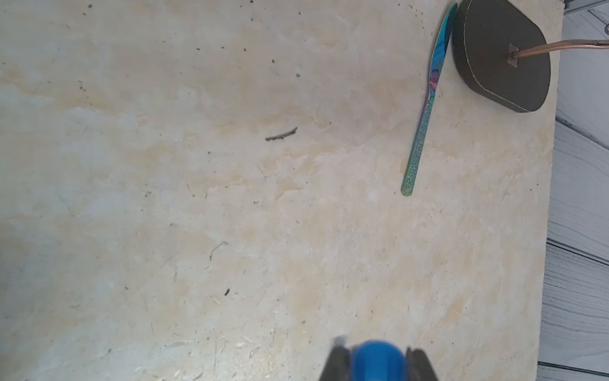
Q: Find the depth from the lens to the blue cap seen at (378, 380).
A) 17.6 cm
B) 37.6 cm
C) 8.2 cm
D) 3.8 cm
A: C)
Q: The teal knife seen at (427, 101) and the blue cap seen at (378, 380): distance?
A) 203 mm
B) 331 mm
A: B)
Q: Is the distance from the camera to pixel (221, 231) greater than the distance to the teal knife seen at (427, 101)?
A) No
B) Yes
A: A)
